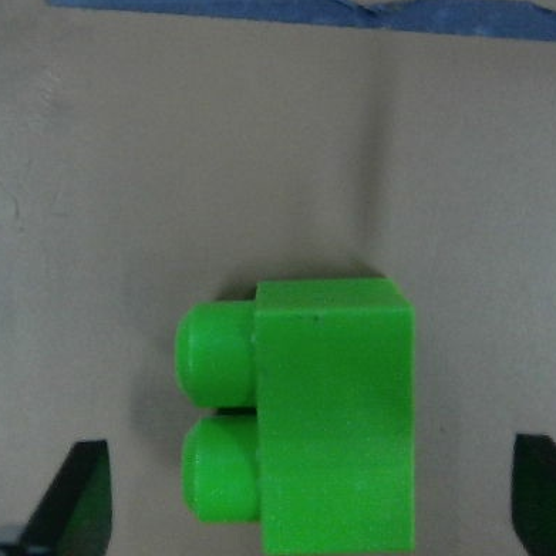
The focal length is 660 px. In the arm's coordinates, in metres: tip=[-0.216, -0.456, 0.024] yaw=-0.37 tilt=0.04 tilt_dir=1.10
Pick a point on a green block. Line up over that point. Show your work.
Green block: at (317, 353)
Spot straight below the gripper: (307, 452)
Offset right in the picture: about 0.002 m
Offset up in the picture: about 0.024 m
Picture right, in the arm's axes = (cos(yaw), sin(yaw)) = (cos(-0.37), sin(-0.37)) = (0.932, -0.362)
Picture up, in the arm's axes = (-sin(yaw), cos(yaw)) = (0.362, 0.932)
Move = offset right * picture right + offset up * picture up = 0.002 * (0.932, -0.362) + 0.024 * (0.362, 0.932) = (0.011, 0.022) m
Target = tip + move = (-0.216, -0.456) + (0.011, 0.022) = (-0.205, -0.434) m
Distance to move = sqrt(0.011^2 + 0.022^2) = 0.025 m
Lined up to begin with (within 0.02 m)? 0.025 >= 0.02, so no
